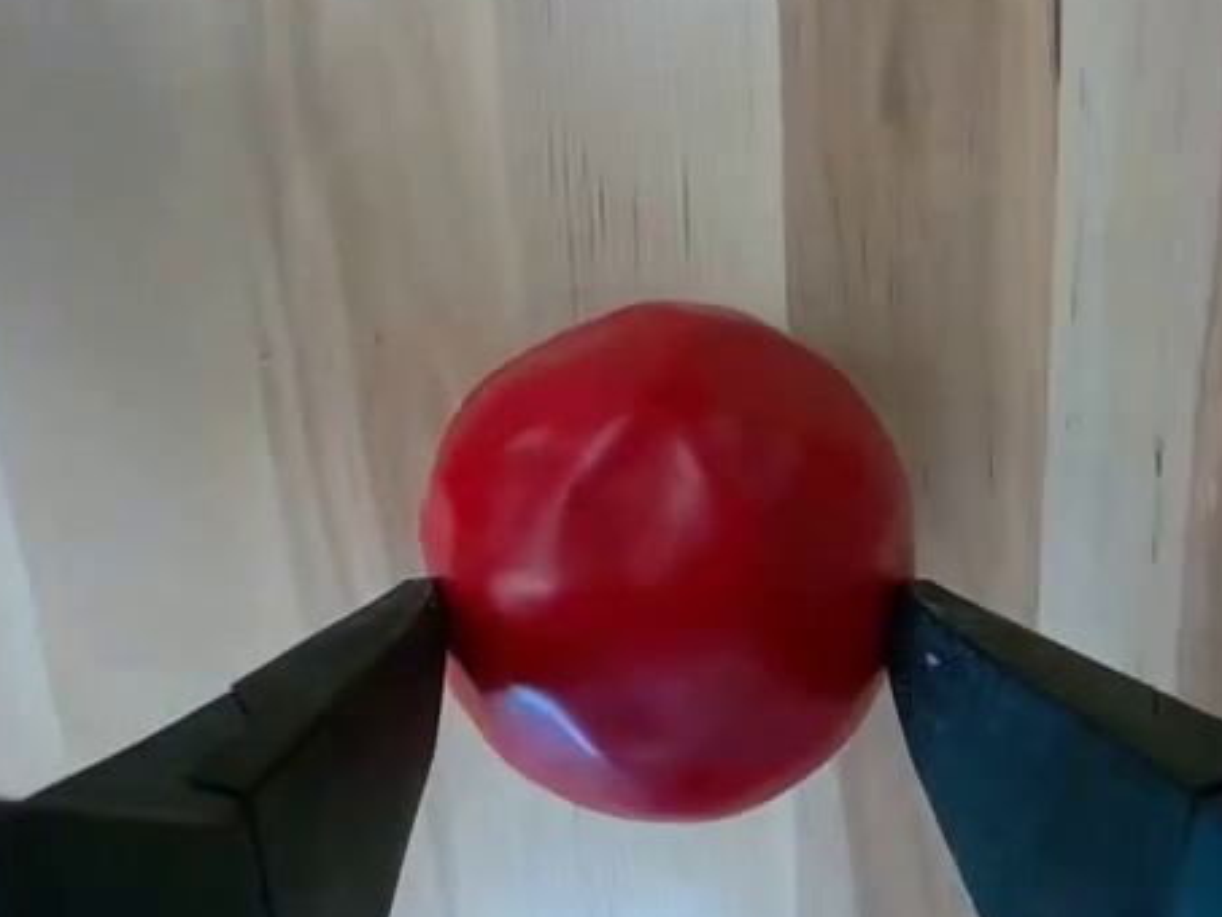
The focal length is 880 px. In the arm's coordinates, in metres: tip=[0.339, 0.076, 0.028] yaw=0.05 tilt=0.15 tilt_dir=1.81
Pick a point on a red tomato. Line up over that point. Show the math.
Red tomato: at (667, 554)
Where the gripper would land: (677, 625)
Offset right in the image ≈ -0.002 m
Offset up in the image ≈ 0.013 m
Image right, in the arm's axes = (cos(yaw), sin(yaw)) = (cos(0.05), sin(0.05)) = (0.999, 0.050)
Image up, in the arm's axes = (-sin(yaw), cos(yaw)) = (-0.050, 0.999)
Move = offset right * image right + offset up * image up = -0.002 * (0.999, 0.050) + 0.013 * (-0.050, 0.999) = (-0.003, 0.013) m
New position = tip + move = (0.339, 0.076) + (-0.003, 0.013) = (0.336, 0.089) m
Length of the move = sqrt((-0.003)^2 + 0.013^2) = 0.013 m
Lined up to begin with (within 0.02 m)? 0.013 < 0.02, so yes
